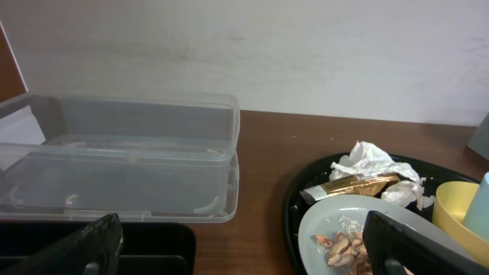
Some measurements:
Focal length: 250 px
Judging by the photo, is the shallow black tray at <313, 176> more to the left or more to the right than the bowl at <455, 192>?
left
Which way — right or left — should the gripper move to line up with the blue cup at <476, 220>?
right
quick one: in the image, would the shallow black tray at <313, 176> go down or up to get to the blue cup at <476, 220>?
down
